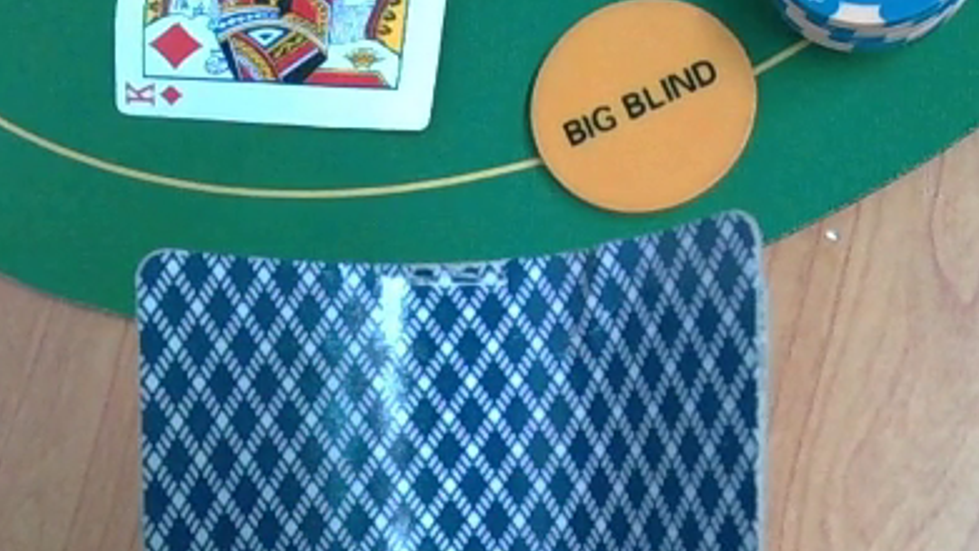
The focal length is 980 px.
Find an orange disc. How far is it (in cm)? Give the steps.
Location: (644, 103)
Edges: (532, 105), (754, 105)
Apparent size = 754 − 532 = 222 px
True size ≈ 4.8 cm
Distance = focal length × true size / apparent size = 980 × 4.8 / 222 = 21.2 cm
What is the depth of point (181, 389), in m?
0.078
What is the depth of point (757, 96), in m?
0.213
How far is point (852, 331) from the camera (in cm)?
20.6
